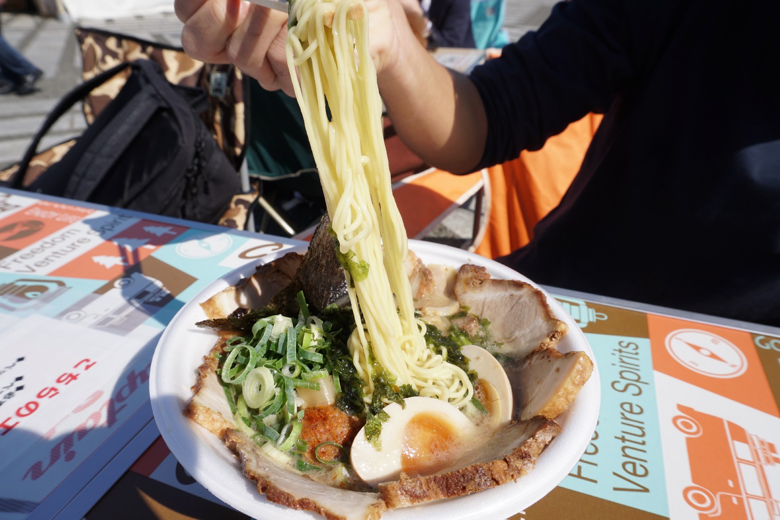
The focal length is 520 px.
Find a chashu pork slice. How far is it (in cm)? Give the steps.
Pixel: (477, 465)
Opposite edges: (387, 504), (560, 430)
Apparent size = √((560 − 387)² + (504 − 430)²) = 188 px
Physical size ≈ 8.0 cm
Depth = focal length × physical size / apparent size = 520 × 8.0 / 188 = 22.1 cm
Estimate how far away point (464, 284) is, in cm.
32.9
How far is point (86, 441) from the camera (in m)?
0.296
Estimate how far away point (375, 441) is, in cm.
25.4
